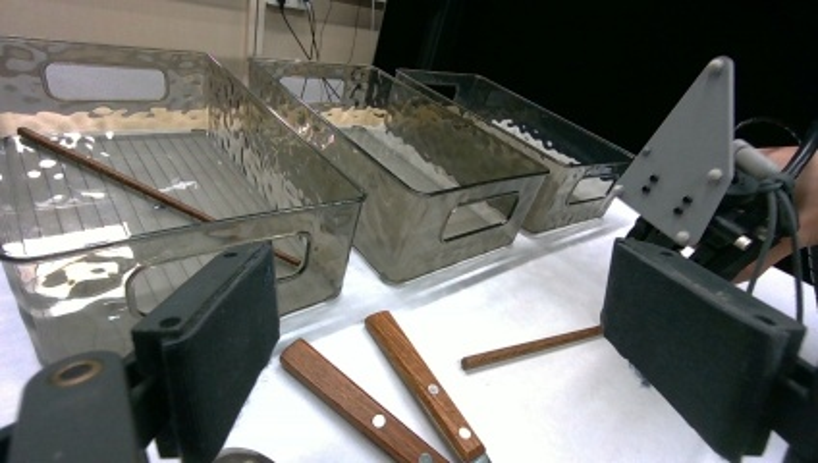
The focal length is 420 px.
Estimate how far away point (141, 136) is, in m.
0.373
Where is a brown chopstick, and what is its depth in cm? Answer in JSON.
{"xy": [85, 161], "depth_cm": 31.3}
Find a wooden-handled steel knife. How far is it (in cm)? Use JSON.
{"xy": [305, 363], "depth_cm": 21.4}
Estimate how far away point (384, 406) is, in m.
0.216
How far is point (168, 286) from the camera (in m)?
0.240
